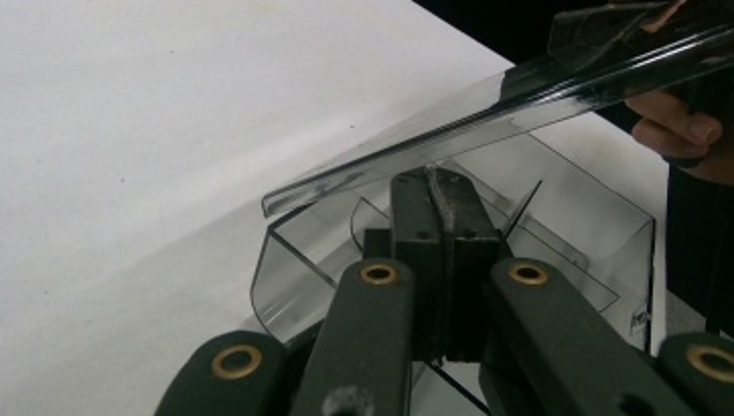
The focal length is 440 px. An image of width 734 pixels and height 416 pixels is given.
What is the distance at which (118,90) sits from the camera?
221 millimetres

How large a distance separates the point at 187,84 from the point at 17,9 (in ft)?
0.32

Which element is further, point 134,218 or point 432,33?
point 432,33

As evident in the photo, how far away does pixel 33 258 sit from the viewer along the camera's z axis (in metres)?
0.15

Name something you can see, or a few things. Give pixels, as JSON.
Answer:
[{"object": "lid", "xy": [518, 108]}]

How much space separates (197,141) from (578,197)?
212 millimetres

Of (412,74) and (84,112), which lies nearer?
(84,112)

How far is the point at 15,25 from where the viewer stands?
0.23 metres

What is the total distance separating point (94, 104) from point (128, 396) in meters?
0.14

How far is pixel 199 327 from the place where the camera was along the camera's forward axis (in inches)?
5.92

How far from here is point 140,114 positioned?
0.21 m

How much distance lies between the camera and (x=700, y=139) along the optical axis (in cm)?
26.3

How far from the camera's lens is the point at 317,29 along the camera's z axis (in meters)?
0.37

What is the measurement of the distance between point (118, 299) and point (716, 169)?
0.35 meters

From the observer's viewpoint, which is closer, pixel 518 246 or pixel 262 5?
pixel 518 246

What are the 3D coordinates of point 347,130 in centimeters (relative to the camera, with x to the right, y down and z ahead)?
(-1.2, -4.8, 27.2)

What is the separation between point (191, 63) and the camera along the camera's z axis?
0.26 metres

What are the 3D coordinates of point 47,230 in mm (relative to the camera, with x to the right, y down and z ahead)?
(-111, 8, 155)
